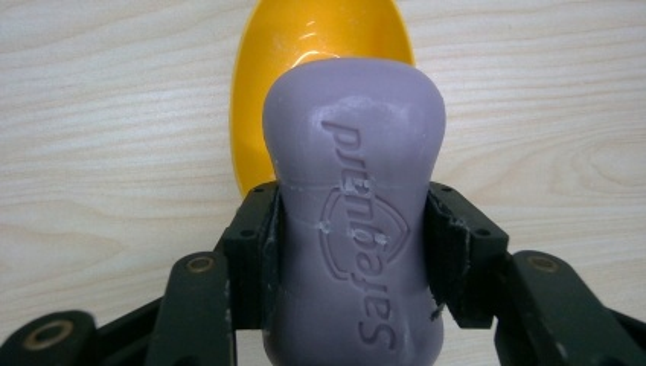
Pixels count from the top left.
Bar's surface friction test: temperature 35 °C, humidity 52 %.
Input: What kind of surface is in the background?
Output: A light wood-grain surface
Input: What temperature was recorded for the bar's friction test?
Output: 35 °C
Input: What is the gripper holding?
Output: A purple Safeguard soap bar
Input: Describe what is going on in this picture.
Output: A black two-fingered gripper is gripping a purple bar of soap with the word Safeguard pressed into it. Behind the soap, partly hidden by it, is a shiny yellow-orange dish resting on a pale wood-grain surface.
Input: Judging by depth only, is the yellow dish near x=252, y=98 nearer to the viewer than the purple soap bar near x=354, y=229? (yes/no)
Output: no
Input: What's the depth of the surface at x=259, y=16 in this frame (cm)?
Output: 17.4 centimetres
